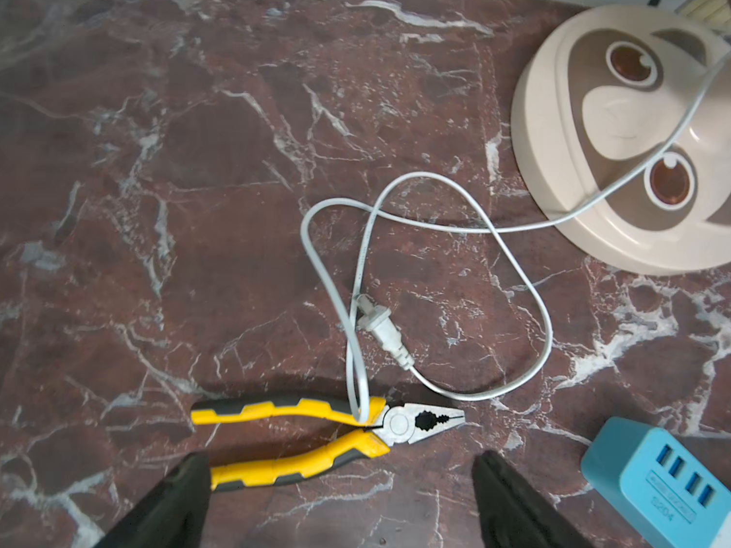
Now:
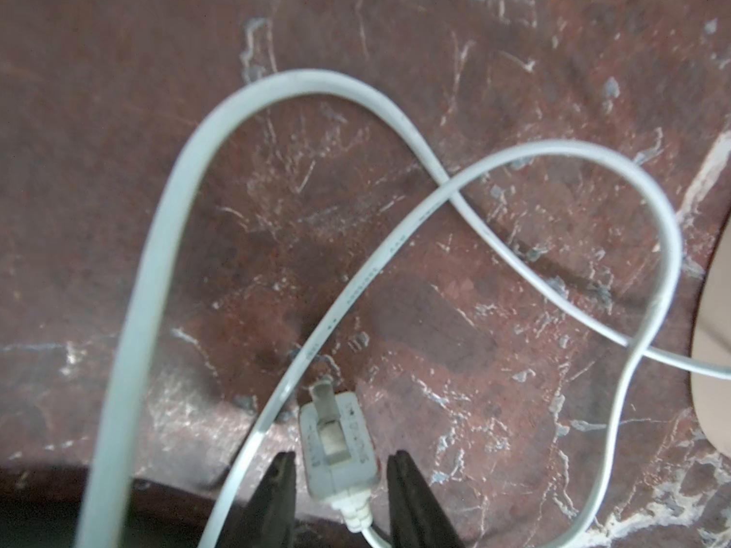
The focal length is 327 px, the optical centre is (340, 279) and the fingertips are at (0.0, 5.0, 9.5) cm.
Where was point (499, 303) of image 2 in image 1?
[429, 245]
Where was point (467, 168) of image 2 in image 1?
[376, 201]
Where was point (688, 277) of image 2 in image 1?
[521, 196]
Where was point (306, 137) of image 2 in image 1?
[326, 220]
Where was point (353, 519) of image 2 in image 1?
[401, 357]
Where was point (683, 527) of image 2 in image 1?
[671, 337]
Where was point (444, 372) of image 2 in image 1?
[422, 284]
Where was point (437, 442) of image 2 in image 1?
[439, 321]
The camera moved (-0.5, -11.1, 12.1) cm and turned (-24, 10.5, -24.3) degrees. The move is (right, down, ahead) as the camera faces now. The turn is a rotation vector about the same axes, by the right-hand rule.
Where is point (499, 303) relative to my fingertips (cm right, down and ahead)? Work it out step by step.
Match in image 1: (429, 245)
Lens distortion: small
Without the rotation = (429, 245) rotated by (24, -10.5, 24.3) degrees = (411, 132)
Parallax in y = 132 - 303 = -171 px
Pixels from centre = 132 - 279 = -147 px
Depth = (focal length * move down - pixels from centre * move ahead) / parallax = (327 * (-11.1) - (-147) * 12.1) / (-171) = (-3629.7 - (-1778.7)) / (-171) = -1851 / (-171) = 10.8 cm
Right of the camera = (x - centre x) * depth / focal length = (499 - 340) * 10.8 / 327 = 5.3 cm
Down from the camera = (y - centre y) * depth / focal length = (303 - 279) * 10.8 / 327 = 0.8 cm
Offset = (right, down, depth) - fingertips = (5.3, 0.8, 10.8) - (0.0, 5.0, 9.5) = (5.3, -4.2, 1.3) cm
Would the fingertips close on that exact spot? no
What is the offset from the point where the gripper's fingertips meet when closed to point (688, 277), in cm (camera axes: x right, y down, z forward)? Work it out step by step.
Match in image 1: (521, 196)
Lens distortion: small
Without the rotation = (521, 196) rotated by (24, -10.5, 24.3) degrees = (519, 128)
Parallax in x = 519 - 688 = -169 px
Pixels from centre = 519 - 340 = 179 px
Depth = (focal length * move right - pixels from centre * move ahead) / parallax = (327 * (-0.5) - 179 * 12.1) / (-169) = (-163.5 - 2165.9) / (-169) = -2329.4 / (-169) = 13.8 cm
Right of the camera = (x - centre x) * depth / focal length = (688 - 340) * 13.8 / 327 = 14.7 cm
Down from the camera = (y - centre y) * depth / focal length = (277 - 279) * 13.8 / 327 = -0.1 cm
Offset = (right, down, depth) - fingertips = (14.7, -0.1, 13.8) - (0.0, 5.0, 9.5) = (14.7, -5.1, 4.3) cm
Would the fingertips close on that exact spot? no
